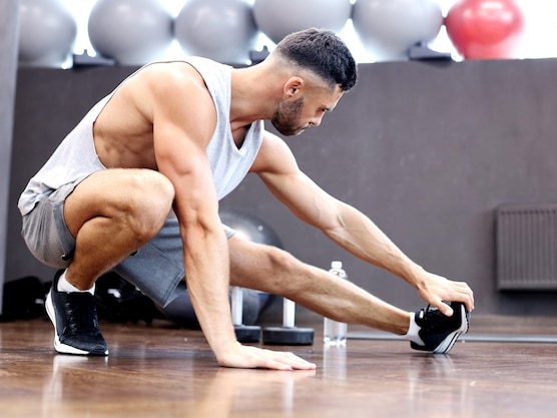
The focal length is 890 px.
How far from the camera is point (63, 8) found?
516 cm

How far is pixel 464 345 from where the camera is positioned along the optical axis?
2953 millimetres

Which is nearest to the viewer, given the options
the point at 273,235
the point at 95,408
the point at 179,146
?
the point at 95,408

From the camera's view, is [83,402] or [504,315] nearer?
[83,402]

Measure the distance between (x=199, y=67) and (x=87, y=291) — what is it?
1.94 ft

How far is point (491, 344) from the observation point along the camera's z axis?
3.07 metres

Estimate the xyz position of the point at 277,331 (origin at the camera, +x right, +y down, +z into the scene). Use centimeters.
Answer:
(0, 40, 287)

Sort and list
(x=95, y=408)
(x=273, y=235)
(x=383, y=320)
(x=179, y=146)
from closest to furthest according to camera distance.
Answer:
(x=95, y=408)
(x=179, y=146)
(x=383, y=320)
(x=273, y=235)

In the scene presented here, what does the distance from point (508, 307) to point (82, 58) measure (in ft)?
9.40

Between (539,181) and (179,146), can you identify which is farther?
(539,181)

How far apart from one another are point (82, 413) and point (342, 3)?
158 inches

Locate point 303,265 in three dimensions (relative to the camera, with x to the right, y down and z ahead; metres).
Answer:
(0.07, 0.15, 2.38)

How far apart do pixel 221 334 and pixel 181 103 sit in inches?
19.2

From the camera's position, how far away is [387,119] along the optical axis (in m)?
5.13

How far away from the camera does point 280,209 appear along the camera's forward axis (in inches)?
204

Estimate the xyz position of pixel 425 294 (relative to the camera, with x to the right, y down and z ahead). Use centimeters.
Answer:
(37, 21, 222)

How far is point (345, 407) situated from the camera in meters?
1.17

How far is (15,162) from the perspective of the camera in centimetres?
549

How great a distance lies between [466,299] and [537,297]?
2.84 metres

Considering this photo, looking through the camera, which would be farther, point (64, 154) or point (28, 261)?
point (28, 261)

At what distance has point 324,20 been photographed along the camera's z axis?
476 cm

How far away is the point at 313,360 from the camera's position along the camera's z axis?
210 cm

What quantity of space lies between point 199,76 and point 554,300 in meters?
3.47
